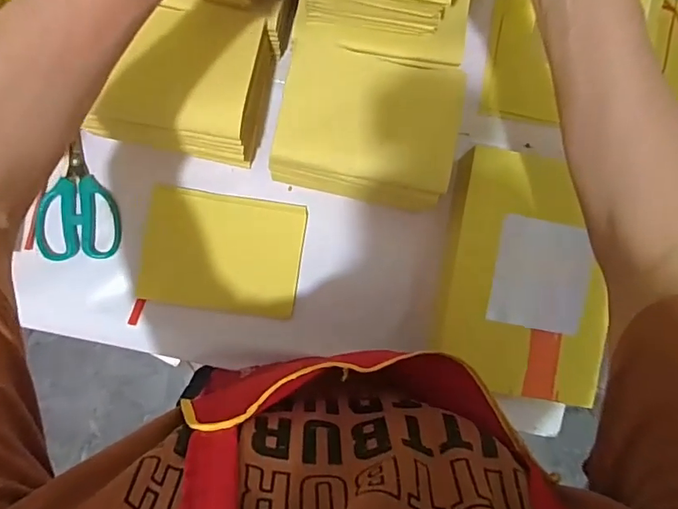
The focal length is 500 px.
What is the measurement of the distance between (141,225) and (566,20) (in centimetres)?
41.8

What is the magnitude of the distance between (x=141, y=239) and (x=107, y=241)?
34mm

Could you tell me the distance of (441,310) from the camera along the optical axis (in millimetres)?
505

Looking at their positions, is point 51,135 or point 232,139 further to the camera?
point 232,139

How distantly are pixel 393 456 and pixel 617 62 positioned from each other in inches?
9.97

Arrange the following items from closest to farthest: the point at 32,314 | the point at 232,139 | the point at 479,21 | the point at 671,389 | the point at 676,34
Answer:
the point at 671,389
the point at 232,139
the point at 32,314
the point at 479,21
the point at 676,34

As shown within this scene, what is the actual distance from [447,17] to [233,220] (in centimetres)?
28.1

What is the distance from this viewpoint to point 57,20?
0.771ft

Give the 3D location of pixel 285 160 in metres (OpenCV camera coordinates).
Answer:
(-0.049, -0.086, 0.449)

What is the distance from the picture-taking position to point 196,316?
0.51 meters

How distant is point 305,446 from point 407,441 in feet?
0.18

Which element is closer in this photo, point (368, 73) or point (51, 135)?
point (51, 135)

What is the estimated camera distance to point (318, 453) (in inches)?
10.26

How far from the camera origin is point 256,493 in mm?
230

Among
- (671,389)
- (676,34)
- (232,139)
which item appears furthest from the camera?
(676,34)

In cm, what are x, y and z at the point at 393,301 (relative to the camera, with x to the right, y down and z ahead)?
(5.4, 4.7, 50.6)

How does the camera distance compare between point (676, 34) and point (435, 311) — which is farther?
point (676, 34)

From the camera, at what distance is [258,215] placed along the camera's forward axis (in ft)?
1.66

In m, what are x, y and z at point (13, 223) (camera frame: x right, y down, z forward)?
(-0.172, -0.017, 0.253)

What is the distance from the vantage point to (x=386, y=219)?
0.51 m

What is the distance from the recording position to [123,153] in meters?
0.50

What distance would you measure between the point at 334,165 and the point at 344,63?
9.7cm

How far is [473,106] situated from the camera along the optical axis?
550 millimetres
